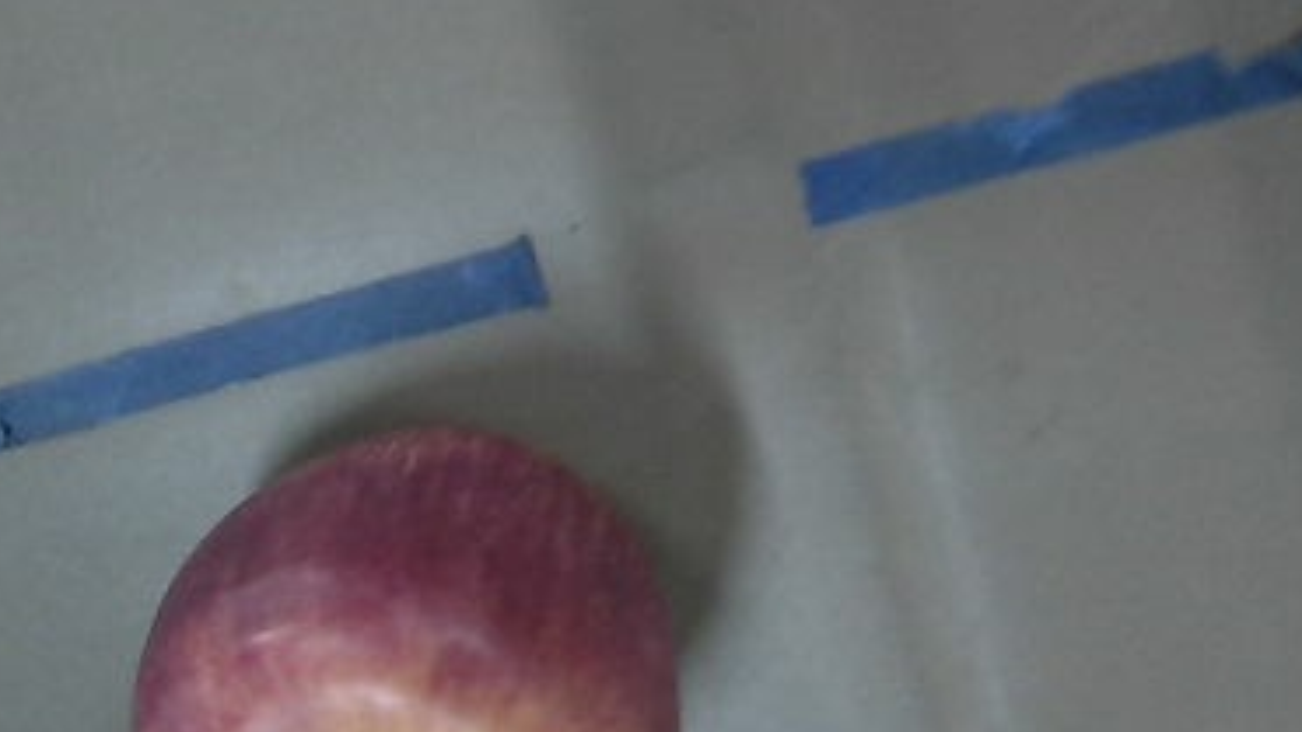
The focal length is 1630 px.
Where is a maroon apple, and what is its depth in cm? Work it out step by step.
Location: (407, 674)
Opposite edges: (134, 730), (677, 730)
Size in the image = 677 - 134 = 543 px
Real size ~ 7.1 cm
Depth = focal length * real size / size in the image = 1630 * 7.1 / 543 = 21.3 cm
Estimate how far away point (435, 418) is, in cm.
25.2
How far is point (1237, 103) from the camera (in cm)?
22.5
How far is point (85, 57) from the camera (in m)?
0.244
